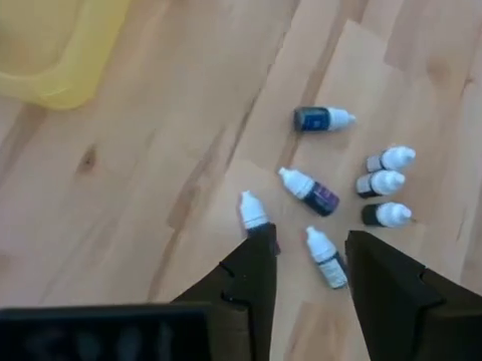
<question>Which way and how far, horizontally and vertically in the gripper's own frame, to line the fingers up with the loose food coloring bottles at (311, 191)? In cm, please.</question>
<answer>right 0.8 cm; down 3.0 cm</answer>
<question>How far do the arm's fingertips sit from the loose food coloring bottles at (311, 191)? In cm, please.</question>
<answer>roughly 12.6 cm</answer>
